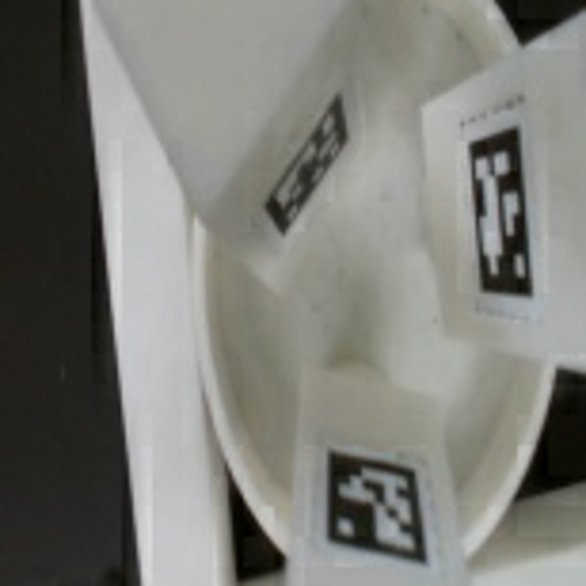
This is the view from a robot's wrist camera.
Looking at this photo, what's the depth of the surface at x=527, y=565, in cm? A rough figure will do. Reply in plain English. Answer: The range from the camera to the surface at x=527, y=565 is 16 centimetres.
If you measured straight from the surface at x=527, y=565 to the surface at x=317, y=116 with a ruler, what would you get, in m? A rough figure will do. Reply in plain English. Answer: A straight line from the surface at x=527, y=565 to the surface at x=317, y=116 would be 0.10 metres long.
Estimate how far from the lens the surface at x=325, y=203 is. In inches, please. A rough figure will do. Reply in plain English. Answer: Along the camera's viewing axis, the surface at x=325, y=203 is 6 inches out.
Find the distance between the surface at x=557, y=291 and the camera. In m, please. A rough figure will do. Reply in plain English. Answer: The range from the camera to the surface at x=557, y=291 is 0.11 metres.
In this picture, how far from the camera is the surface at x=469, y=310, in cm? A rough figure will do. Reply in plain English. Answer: The camera sees the surface at x=469, y=310 at a depth of 15 centimetres.
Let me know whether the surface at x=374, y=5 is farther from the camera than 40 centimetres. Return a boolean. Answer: False
